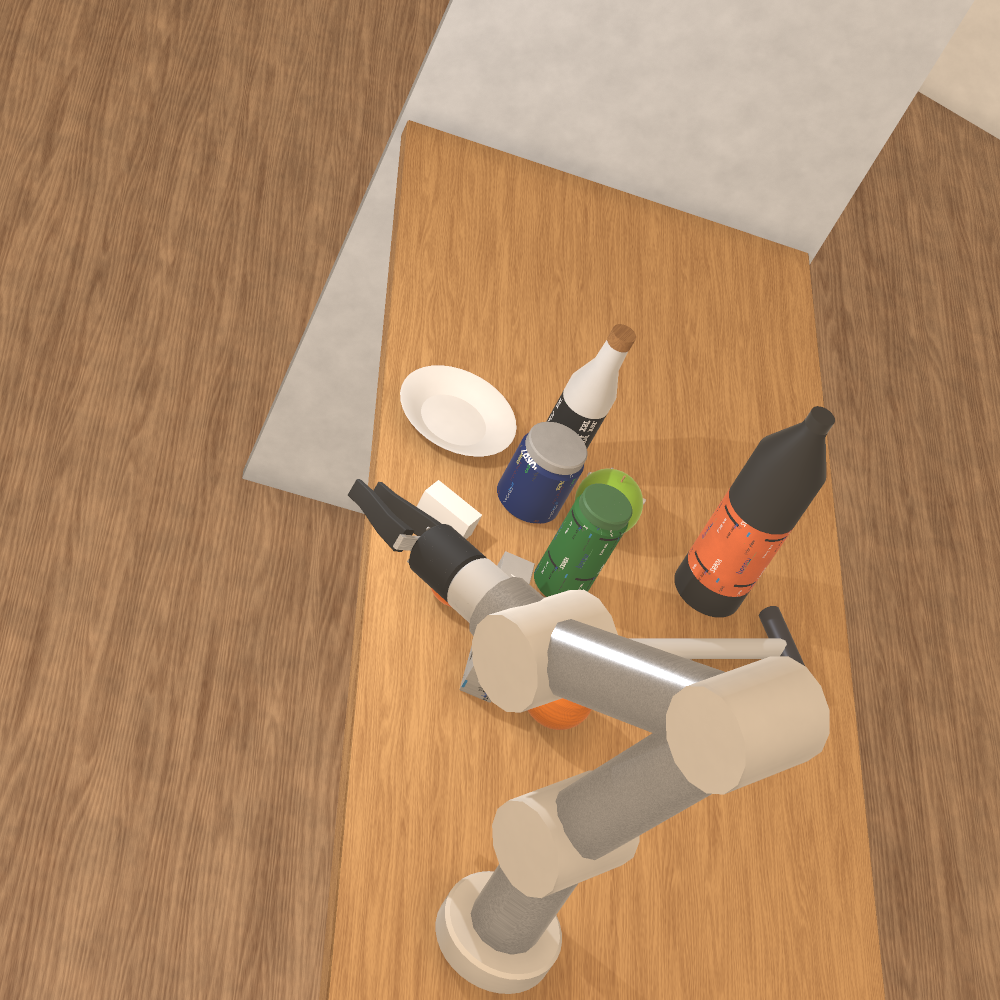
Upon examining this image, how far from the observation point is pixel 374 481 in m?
2.80

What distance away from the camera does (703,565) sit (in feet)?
9.26

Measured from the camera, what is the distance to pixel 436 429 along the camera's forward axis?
2.90m

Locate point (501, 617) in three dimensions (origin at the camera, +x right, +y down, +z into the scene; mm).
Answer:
(1, 111, 2237)

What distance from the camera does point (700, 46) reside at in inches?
126.65

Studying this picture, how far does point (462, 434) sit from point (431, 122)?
60.7cm

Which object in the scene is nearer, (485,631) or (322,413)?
(485,631)

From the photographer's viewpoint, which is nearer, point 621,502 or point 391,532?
point 391,532

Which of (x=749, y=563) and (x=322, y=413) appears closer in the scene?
(x=749, y=563)

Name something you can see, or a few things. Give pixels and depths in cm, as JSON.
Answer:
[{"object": "bottle", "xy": [755, 516], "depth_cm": 274.6}, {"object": "block", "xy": [449, 509], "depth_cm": 276.4}]

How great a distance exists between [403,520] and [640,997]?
0.55 m

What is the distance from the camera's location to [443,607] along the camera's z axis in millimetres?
2705

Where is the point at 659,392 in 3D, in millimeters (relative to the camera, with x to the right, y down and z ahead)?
(209, -141, 3115)

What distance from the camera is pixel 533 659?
2213mm

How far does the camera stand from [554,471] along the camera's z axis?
109.77 inches

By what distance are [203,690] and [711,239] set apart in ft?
3.25

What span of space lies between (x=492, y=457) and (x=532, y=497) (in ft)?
0.37

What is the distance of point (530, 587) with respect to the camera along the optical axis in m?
2.30
